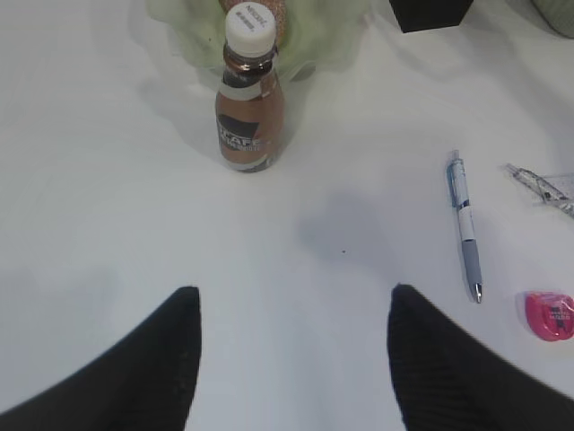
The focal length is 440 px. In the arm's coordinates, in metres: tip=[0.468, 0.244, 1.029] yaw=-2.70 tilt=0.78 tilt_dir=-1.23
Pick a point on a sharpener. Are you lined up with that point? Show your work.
Sharpener: pixel (549, 314)
Spot straight below the gripper: (258, 365)
Offset right in the image: about 0.240 m
Offset up in the image: about 0.044 m
Image right, in the arm's axes = (cos(yaw), sin(yaw)) = (cos(-2.70), sin(-2.70)) = (-0.904, -0.427)
Image up, in the arm's axes = (-sin(yaw), cos(yaw)) = (0.427, -0.904)
Move = offset right * image right + offset up * image up = 0.240 * (-0.904, -0.427) + 0.044 * (0.427, -0.904) = (-0.198, -0.142) m
Goal = tip + move = (0.468, 0.244) + (-0.198, -0.142) = (0.270, 0.102) m
Length of the move = sqrt((-0.198)^2 + (-0.142)^2) = 0.244 m
Lined up (within 0.02 m)? 0.244 >= 0.02, so no
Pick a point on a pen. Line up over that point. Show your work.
Pen: pixel (465, 224)
Spot straight below the gripper: (258, 365)
Offset right in the image: about 0.185 m
Offset up in the image: about 0.124 m
Image right, in the arm's axes = (cos(yaw), sin(yaw)) = (cos(-2.70), sin(-2.70)) = (-0.904, -0.427)
Image up, in the arm's axes = (-sin(yaw), cos(yaw)) = (0.427, -0.904)
Move = offset right * image right + offset up * image up = 0.185 * (-0.904, -0.427) + 0.124 * (0.427, -0.904) = (-0.114, -0.191) m
Goal = tip + move = (0.468, 0.244) + (-0.114, -0.191) = (0.354, 0.053) m
Length of the move = sqrt((-0.114)^2 + (-0.191)^2) = 0.222 m
Already lined up (within 0.02 m)? 0.222 >= 0.02, so no
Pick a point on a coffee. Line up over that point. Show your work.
Coffee: pixel (248, 100)
Spot straight below the gripper: (258, 365)
Offset right in the image: about -0.018 m
Offset up in the image: about 0.175 m
Image right, in the arm's axes = (cos(yaw), sin(yaw)) = (cos(-2.70), sin(-2.70)) = (-0.904, -0.427)
Image up, in the arm's axes = (-sin(yaw), cos(yaw)) = (0.427, -0.904)
Move = offset right * image right + offset up * image up = -0.018 * (-0.904, -0.427) + 0.175 * (0.427, -0.904) = (0.091, -0.151) m
Goal = tip + move = (0.468, 0.244) + (0.091, -0.151) = (0.559, 0.093) m
Length of the move = sqrt(0.091^2 + (-0.151)^2) = 0.176 m
Already lined up (within 0.02 m)? 0.176 >= 0.02, so no
